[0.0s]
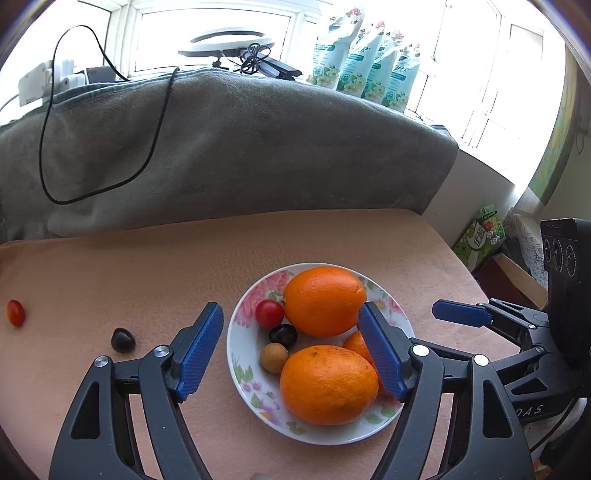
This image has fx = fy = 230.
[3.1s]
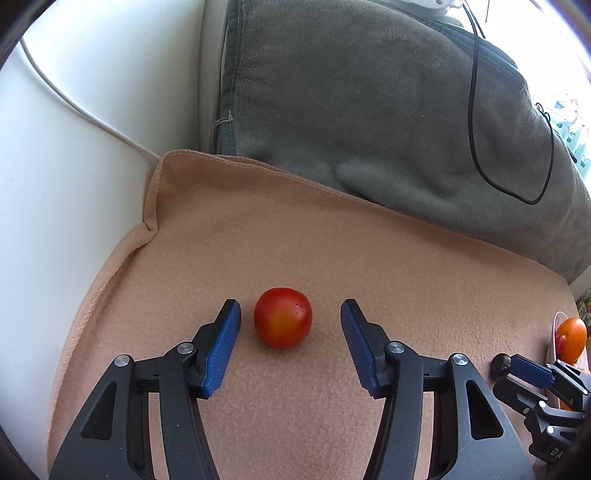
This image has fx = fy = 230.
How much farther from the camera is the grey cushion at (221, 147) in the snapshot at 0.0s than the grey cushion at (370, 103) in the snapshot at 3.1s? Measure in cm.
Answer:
6.5 cm
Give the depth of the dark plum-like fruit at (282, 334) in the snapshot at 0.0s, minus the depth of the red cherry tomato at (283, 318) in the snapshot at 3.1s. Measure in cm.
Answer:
8.4 cm
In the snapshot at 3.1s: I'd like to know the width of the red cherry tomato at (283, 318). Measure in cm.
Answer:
about 2.9 cm
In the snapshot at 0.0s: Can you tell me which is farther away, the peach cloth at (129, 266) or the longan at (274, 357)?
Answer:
the peach cloth
